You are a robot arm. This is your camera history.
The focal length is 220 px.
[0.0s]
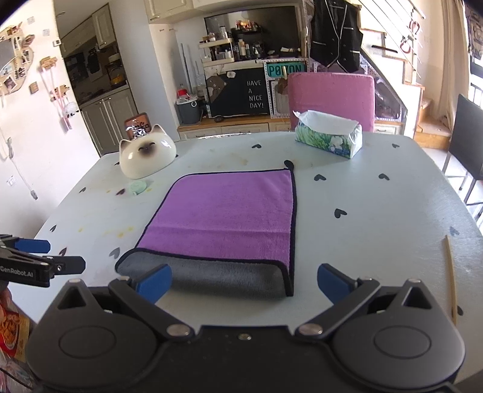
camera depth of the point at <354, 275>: 11.4 in
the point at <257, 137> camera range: 25.6 in
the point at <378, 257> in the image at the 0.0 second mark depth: 11.9 in
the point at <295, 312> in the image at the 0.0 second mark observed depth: 10.5 in
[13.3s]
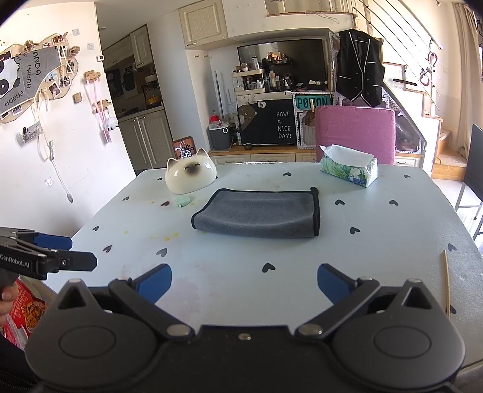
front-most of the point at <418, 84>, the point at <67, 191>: the point at <67, 191>
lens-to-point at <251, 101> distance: 82.1 in
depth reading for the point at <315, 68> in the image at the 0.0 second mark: 62.2 in
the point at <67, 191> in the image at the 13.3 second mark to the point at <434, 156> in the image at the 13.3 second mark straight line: 123.0 in
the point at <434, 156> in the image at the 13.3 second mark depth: 67.3 in
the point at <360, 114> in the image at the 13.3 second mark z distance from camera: 62.5 in
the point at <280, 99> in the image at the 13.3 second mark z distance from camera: 77.6 in
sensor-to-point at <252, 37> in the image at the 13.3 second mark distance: 68.2 in
